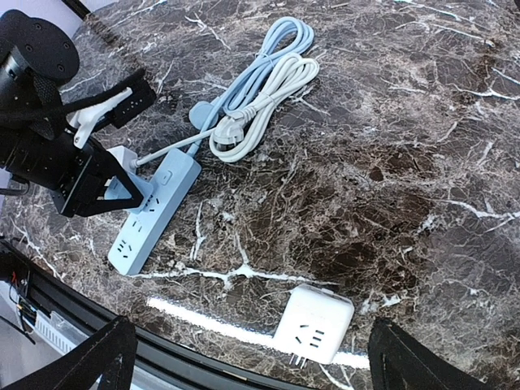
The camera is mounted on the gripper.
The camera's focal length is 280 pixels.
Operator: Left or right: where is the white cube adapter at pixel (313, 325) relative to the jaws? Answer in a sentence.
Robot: The white cube adapter at pixel (313, 325) lies to the gripper's right.
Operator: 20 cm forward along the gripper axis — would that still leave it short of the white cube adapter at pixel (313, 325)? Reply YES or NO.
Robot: NO.
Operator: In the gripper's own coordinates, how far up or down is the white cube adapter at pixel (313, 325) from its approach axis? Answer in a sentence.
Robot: In the gripper's frame, the vertical correction needed to align with the white cube adapter at pixel (313, 325) is 10.2 cm down.
